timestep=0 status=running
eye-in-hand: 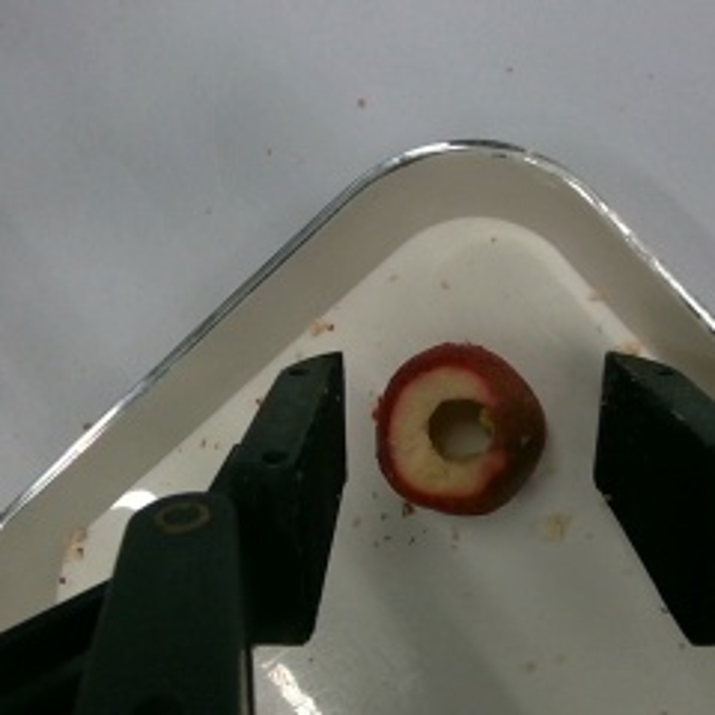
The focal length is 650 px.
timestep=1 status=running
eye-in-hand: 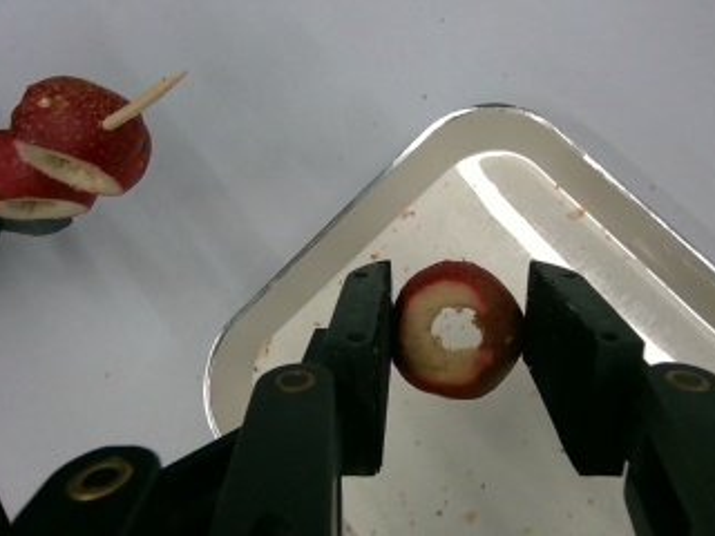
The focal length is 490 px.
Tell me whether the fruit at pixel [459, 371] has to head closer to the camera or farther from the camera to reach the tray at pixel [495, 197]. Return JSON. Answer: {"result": "farther"}
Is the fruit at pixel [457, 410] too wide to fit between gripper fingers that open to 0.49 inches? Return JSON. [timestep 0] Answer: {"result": true}
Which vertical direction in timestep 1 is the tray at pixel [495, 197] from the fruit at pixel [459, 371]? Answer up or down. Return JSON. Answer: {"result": "up"}
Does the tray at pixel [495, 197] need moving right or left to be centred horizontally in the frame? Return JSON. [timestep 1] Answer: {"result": "left"}
